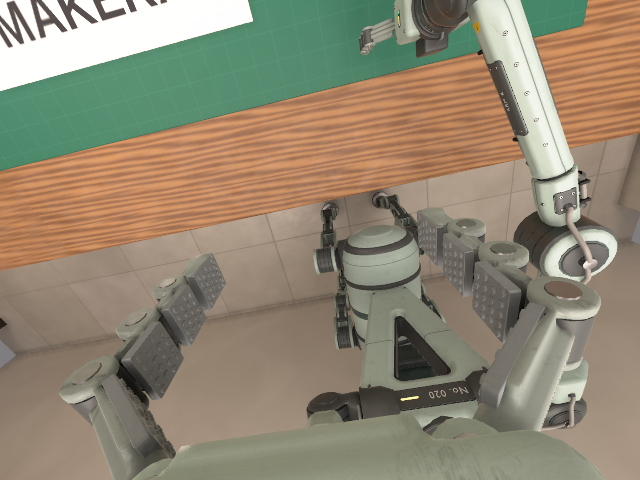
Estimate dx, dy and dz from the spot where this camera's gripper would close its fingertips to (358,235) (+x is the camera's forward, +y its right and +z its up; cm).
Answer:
(69.6, 12.8, 2.0)

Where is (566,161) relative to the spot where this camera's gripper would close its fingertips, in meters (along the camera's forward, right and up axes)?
(0.146, 0.284, 0.095)

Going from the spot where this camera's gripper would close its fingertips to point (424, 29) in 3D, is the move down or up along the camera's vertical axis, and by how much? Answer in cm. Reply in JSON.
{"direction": "up", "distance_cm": 26.8}

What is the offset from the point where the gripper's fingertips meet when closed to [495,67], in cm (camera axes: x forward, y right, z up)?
(11.9, 18.5, 18.4)

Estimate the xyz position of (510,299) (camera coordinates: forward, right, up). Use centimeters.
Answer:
(7.7, 5.6, -1.8)

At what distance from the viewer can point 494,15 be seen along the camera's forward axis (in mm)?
244

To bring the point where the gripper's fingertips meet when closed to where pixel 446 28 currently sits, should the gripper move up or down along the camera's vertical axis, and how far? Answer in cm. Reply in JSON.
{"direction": "up", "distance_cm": 25.6}

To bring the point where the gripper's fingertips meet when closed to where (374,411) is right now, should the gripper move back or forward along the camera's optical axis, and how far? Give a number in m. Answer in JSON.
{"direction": "forward", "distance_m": 0.348}

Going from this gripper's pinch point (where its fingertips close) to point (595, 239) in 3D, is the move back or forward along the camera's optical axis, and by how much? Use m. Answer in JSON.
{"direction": "forward", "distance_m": 0.163}

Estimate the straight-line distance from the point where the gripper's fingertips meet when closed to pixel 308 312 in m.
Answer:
1.54

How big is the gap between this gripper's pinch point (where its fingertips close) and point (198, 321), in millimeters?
70

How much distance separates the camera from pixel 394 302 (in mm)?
763

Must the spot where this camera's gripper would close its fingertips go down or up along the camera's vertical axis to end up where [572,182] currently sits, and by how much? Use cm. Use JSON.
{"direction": "up", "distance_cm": 7.3}

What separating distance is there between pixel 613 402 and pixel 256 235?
1614 millimetres

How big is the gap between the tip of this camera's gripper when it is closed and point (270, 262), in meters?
1.48

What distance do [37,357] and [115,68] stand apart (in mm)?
2325

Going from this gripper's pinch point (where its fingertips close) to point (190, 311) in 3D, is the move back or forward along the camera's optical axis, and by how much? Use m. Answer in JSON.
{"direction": "back", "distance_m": 0.030}

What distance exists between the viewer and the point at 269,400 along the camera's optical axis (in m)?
1.16

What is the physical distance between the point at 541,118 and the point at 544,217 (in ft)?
0.43

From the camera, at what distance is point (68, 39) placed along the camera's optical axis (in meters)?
0.52
